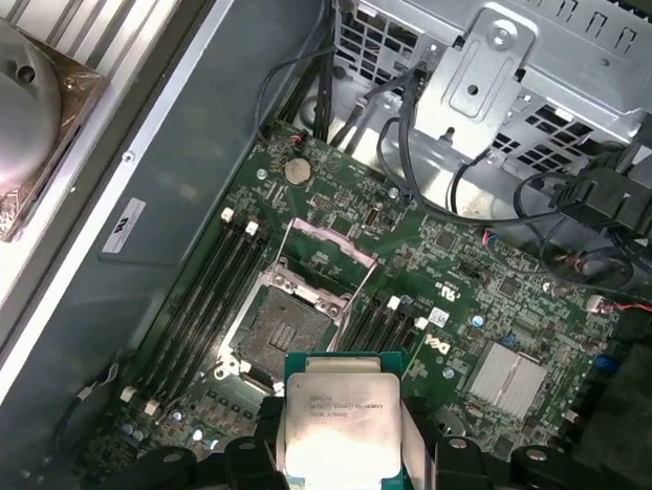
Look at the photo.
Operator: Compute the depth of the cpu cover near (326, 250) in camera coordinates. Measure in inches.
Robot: 12.4
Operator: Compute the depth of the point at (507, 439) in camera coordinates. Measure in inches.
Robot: 12.0
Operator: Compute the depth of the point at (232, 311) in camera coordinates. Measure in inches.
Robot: 12.2
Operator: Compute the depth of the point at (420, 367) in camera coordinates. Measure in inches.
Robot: 12.1
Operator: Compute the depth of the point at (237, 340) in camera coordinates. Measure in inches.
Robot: 12.1
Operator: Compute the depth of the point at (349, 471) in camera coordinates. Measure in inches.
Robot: 6.0
